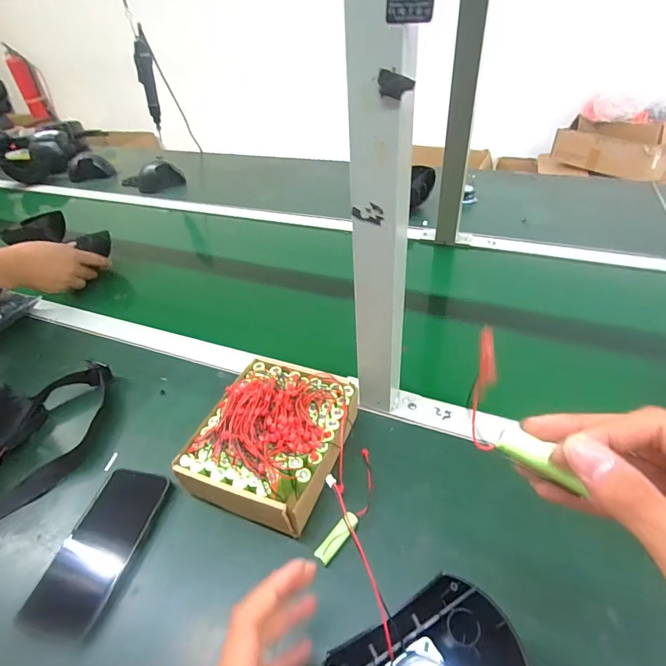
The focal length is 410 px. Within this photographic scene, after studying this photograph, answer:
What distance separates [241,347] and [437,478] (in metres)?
1.093

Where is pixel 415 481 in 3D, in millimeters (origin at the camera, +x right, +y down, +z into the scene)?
(84, 153, 417)

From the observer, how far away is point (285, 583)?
254mm

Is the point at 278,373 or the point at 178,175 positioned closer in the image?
the point at 278,373

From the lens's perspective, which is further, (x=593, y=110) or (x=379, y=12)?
(x=593, y=110)

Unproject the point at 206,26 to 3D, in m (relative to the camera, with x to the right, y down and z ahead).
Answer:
(-0.364, -0.879, 1.163)

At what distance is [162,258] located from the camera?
1112 mm

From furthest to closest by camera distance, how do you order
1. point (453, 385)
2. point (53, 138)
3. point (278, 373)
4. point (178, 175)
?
point (53, 138), point (178, 175), point (453, 385), point (278, 373)

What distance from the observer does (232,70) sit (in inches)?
50.24

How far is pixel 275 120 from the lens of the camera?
144.9 centimetres

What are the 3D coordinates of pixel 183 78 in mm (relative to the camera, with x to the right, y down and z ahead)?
(-441, -750, 1198)

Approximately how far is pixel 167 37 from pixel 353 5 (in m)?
1.147

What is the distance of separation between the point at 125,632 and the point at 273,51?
150.9 centimetres

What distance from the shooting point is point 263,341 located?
4.895ft

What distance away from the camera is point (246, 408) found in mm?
417

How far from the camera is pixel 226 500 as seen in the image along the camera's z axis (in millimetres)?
400

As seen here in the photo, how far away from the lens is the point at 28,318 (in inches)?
26.95

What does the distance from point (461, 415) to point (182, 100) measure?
4.111 ft

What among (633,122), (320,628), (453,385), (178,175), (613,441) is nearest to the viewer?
(613,441)

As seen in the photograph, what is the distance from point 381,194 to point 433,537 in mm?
307

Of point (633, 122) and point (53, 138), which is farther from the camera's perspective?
point (633, 122)

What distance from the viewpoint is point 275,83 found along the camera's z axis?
1.367m

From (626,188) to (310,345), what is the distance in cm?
111.5
